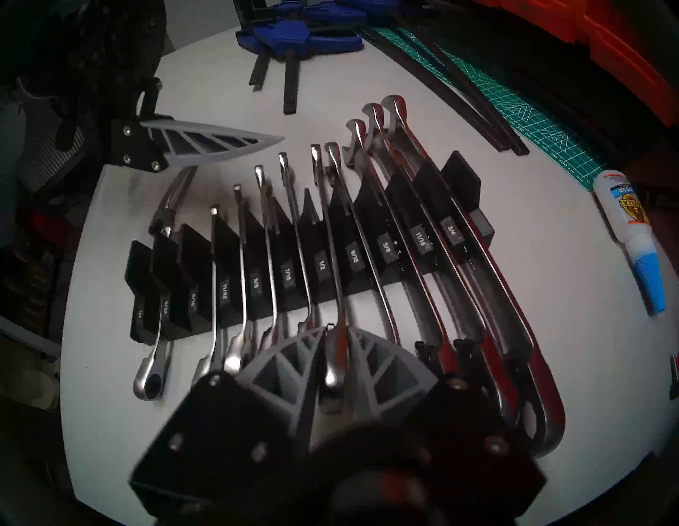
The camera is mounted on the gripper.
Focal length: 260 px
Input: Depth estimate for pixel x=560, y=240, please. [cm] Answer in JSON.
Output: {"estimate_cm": 15.0}
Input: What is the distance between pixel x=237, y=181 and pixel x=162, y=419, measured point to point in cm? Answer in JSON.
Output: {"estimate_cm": 18.3}
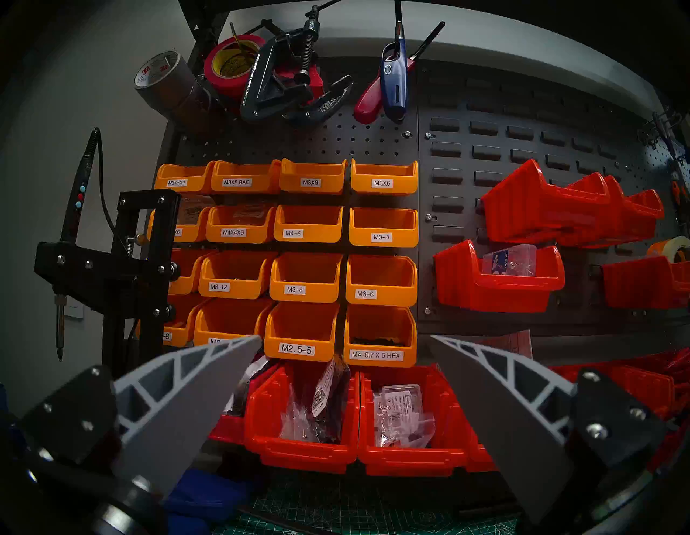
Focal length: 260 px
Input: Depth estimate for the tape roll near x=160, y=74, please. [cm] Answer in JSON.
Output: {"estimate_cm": 33.9}
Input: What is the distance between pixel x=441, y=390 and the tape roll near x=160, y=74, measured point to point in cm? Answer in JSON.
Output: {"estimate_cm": 60.2}
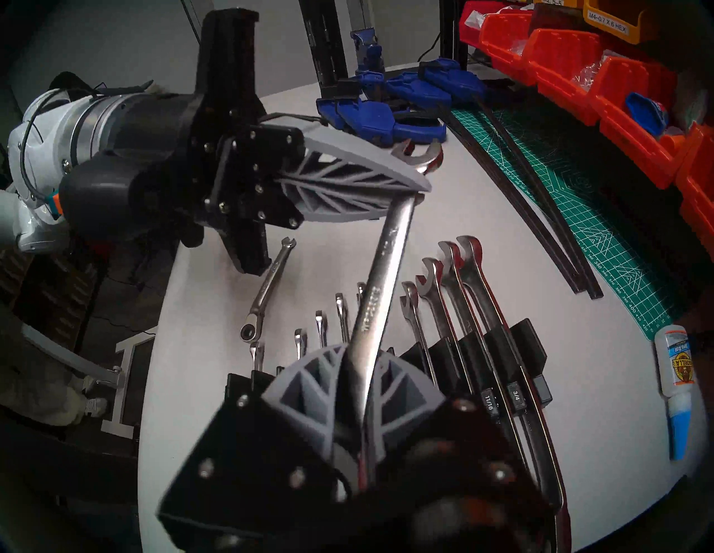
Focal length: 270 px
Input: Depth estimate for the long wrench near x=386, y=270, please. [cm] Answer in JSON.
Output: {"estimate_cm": 11.7}
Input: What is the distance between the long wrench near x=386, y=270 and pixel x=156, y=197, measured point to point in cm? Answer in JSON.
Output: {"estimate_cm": 10.4}
